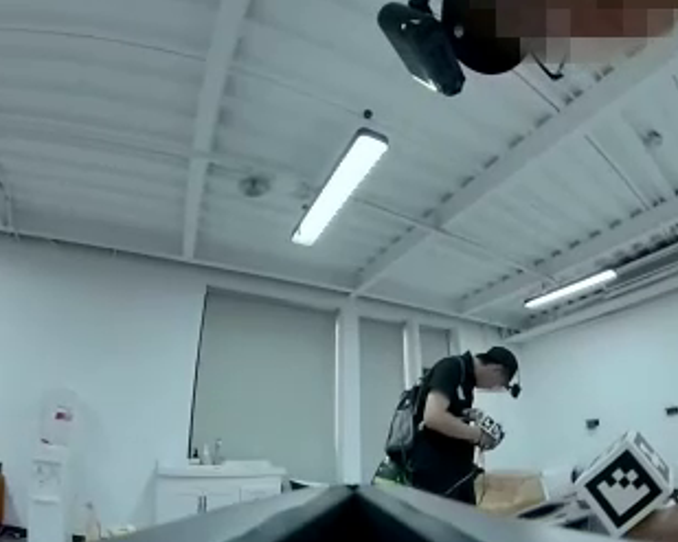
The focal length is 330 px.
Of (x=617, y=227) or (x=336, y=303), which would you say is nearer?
(x=617, y=227)

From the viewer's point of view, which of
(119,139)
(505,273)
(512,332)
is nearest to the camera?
(119,139)

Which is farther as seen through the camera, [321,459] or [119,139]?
[321,459]

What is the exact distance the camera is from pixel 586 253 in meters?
2.786

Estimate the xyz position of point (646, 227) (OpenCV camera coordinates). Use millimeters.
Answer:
(2653, -478, 2278)

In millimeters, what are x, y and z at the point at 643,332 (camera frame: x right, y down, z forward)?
(3573, 592, 2994)

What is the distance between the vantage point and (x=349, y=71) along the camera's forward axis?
1.589 metres

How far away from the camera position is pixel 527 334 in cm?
421.3

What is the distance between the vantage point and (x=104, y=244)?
100.19 inches

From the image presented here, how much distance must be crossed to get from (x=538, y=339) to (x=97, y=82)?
540.9 cm

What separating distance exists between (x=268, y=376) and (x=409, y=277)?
1.834 metres

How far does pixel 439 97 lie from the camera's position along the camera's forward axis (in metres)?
1.706

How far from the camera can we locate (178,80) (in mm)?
1573

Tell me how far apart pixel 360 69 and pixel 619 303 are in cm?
375.3

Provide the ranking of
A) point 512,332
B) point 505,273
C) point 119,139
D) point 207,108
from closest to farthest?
1. point 207,108
2. point 119,139
3. point 505,273
4. point 512,332

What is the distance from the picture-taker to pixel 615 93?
1.339 meters

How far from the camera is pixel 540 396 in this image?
3.992 meters

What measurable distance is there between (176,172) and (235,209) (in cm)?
55.6

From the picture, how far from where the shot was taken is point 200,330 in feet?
9.437

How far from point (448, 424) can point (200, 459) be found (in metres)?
2.104

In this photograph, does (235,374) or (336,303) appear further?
(336,303)

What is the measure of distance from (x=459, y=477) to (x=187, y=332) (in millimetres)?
2508

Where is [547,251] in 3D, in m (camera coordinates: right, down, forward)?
(2.111, -0.252, 3.056)
